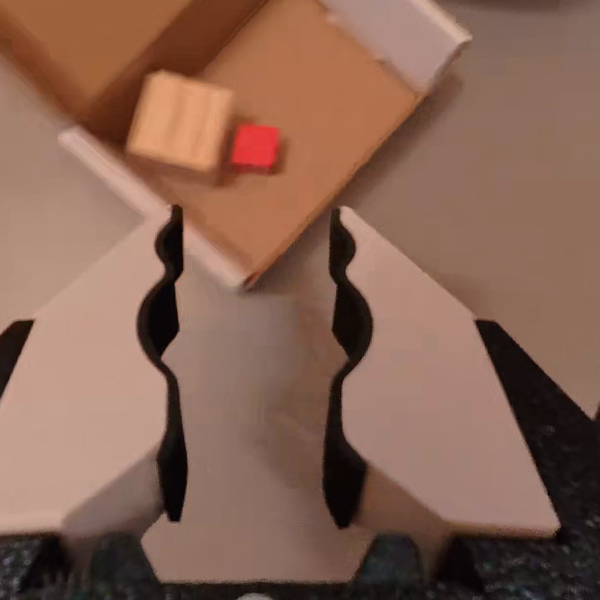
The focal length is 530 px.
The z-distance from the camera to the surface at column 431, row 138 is 0.29 meters.
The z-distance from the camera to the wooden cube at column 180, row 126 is 0.24 meters.
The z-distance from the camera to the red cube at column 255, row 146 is 0.26 meters.
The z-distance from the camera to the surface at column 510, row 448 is 0.08 meters.
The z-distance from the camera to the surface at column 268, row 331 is 0.28 meters.
